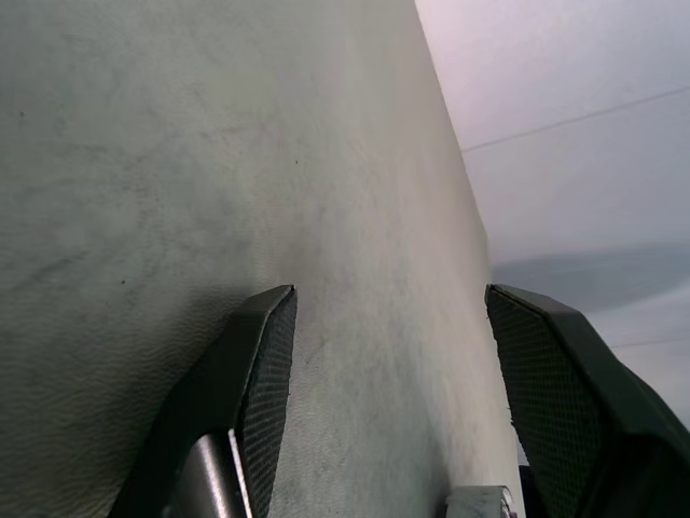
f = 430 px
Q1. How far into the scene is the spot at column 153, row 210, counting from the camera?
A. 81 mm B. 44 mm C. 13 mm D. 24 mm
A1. A. 81 mm

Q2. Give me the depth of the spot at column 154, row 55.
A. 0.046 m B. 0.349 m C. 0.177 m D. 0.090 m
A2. D. 0.090 m

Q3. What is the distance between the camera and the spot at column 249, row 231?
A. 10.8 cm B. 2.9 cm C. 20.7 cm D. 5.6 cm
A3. A. 10.8 cm

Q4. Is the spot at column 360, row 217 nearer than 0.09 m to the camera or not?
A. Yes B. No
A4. B. No

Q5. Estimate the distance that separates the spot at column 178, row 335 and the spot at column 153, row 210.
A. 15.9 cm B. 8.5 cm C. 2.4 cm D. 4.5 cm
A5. C. 2.4 cm

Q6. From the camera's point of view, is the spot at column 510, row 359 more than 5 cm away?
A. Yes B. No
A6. A. Yes

